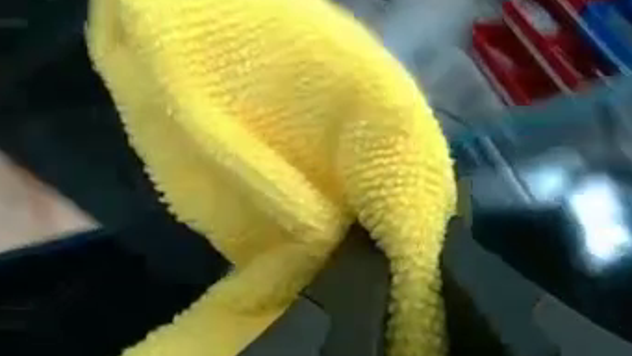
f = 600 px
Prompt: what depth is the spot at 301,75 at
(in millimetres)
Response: 98

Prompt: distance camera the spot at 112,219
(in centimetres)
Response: 14.8

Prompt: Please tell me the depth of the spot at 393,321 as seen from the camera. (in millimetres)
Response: 83

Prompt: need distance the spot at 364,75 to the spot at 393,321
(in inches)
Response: 1.5

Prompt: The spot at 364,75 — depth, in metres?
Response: 0.096

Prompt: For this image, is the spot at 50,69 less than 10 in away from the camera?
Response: yes

